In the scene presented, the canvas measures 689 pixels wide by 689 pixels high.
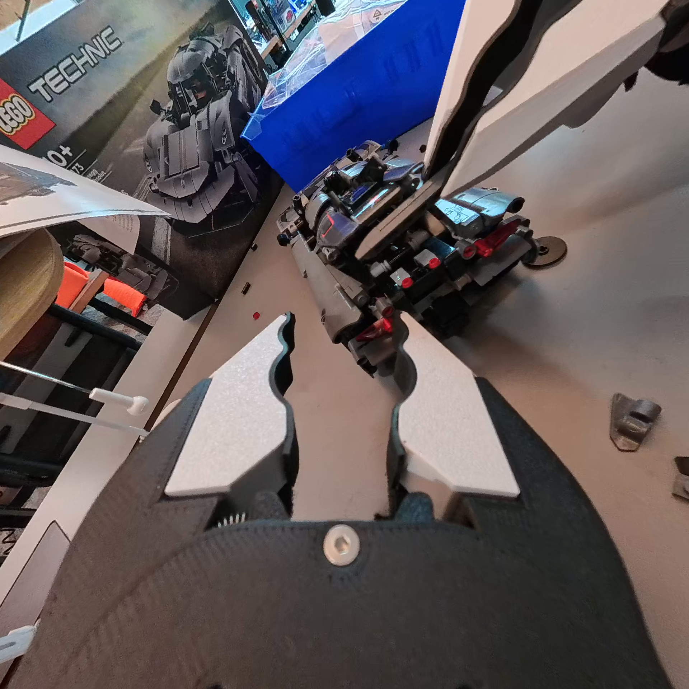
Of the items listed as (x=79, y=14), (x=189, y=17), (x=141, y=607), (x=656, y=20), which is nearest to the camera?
(x=141, y=607)

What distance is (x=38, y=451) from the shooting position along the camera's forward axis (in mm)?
868

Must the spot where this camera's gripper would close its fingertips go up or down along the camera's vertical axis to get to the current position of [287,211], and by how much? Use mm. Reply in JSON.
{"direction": "up", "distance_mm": 123}

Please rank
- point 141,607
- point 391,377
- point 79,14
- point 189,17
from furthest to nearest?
point 189,17 > point 79,14 > point 391,377 > point 141,607

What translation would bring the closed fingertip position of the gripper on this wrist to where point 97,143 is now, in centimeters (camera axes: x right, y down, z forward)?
(-25.3, -19.1, 14.4)

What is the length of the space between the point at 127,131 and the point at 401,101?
1.004 feet

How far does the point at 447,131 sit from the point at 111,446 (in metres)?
0.455

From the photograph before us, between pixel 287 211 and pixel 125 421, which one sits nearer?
pixel 287 211

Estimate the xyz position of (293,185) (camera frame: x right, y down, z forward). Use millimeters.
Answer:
(-74, -232, 421)

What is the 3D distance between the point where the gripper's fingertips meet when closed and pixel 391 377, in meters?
0.067

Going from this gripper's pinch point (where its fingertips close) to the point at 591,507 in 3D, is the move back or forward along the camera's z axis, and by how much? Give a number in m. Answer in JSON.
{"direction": "back", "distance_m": 0.093}

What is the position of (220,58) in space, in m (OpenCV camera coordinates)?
(-0.172, -0.395, 0.399)

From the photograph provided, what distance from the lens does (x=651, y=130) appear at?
0.186 m

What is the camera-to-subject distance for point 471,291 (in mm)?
159

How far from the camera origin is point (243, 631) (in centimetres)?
4.0

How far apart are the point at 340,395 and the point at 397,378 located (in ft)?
0.348

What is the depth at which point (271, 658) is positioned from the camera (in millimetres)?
38

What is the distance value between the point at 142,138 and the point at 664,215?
466mm

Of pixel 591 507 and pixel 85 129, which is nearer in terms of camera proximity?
pixel 591 507

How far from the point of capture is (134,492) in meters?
0.061

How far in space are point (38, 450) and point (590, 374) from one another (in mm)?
1303

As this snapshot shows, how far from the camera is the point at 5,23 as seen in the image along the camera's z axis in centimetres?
251.7

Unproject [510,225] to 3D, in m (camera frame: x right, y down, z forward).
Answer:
(0.080, -0.057, 0.138)

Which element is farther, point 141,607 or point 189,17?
point 189,17

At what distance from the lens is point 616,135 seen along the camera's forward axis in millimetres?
198

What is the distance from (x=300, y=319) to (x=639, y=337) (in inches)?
9.23

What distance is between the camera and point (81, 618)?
4.4 cm
